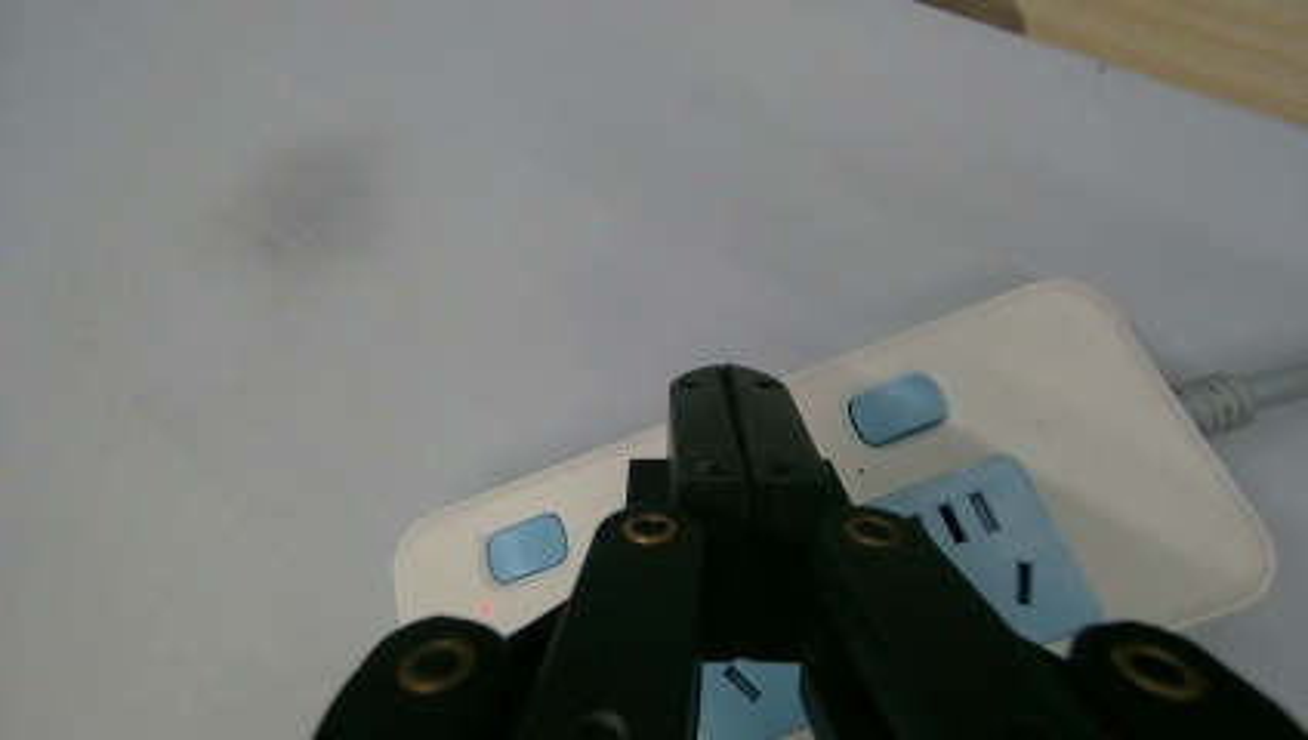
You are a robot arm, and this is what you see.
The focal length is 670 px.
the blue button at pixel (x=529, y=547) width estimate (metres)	0.011
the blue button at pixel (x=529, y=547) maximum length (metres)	0.019
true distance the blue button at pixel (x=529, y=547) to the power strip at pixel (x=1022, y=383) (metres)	0.109
